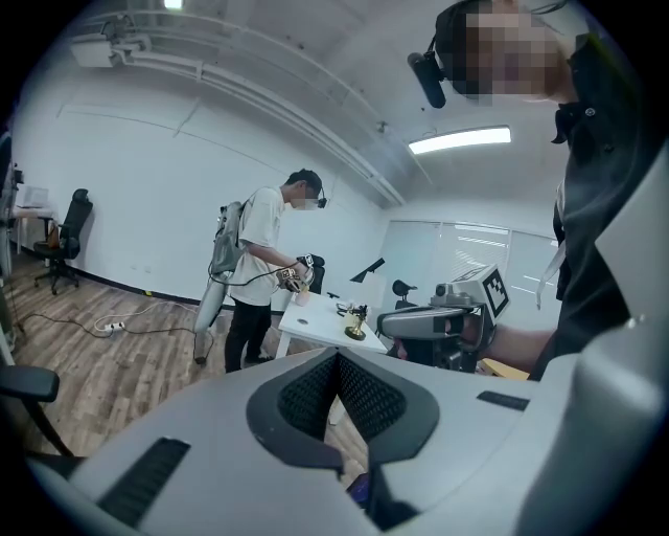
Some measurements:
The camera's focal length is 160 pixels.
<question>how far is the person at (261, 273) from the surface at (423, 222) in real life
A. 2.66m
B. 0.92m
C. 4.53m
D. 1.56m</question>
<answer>A</answer>
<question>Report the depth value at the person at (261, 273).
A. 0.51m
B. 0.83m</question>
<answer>B</answer>
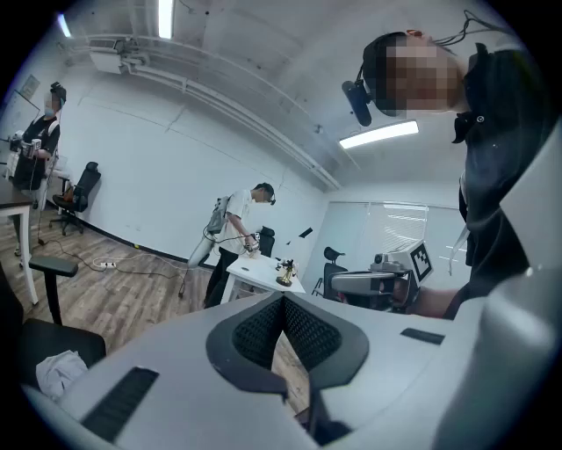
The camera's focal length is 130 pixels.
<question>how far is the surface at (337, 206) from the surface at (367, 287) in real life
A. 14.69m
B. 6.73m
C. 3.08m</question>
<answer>C</answer>
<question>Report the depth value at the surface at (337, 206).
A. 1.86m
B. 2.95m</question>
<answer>B</answer>
